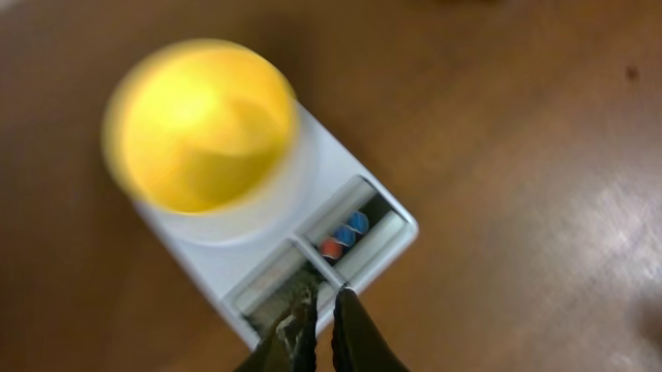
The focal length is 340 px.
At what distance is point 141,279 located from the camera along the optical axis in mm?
278

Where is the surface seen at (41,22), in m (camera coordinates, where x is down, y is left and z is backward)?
(-0.176, 0.309, -0.355)

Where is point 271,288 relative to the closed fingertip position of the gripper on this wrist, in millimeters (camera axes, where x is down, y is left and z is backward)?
(42, 44, -155)

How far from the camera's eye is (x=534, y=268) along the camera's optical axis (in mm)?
262

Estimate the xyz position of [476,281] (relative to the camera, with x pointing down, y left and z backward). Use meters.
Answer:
(0.074, -0.113, -0.262)

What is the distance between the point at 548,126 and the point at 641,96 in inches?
3.45

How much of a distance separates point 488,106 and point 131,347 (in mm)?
361

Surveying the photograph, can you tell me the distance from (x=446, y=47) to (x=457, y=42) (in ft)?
0.038

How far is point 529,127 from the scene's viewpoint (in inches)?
11.45

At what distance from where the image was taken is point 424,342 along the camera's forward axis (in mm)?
253

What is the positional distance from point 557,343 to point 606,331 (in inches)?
1.50

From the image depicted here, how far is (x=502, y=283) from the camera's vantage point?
0.260 metres

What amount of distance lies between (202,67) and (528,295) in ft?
0.978

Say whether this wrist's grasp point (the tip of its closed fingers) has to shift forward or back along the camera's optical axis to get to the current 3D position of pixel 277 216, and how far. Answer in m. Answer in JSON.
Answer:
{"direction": "forward", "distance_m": 0.158}

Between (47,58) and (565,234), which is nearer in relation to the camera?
(565,234)

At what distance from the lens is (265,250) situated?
25.5 centimetres

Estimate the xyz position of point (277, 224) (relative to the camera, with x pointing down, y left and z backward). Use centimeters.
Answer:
(2.9, 4.1, -25.8)

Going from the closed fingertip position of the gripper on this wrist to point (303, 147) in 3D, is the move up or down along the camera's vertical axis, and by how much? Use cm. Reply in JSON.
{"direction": "up", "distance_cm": 6.4}

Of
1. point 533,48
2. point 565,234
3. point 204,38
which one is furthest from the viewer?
point 204,38

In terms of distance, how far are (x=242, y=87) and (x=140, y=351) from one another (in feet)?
0.733

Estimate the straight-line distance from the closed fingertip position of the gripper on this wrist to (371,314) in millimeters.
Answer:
180

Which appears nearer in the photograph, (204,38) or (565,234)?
(565,234)

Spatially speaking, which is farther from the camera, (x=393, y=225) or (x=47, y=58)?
(x=47, y=58)

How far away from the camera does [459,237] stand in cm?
27.1

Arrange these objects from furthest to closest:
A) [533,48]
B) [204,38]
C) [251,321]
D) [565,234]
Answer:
[204,38], [533,48], [565,234], [251,321]

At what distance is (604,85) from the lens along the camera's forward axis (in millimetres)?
297

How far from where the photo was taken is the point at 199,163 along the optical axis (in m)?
0.255
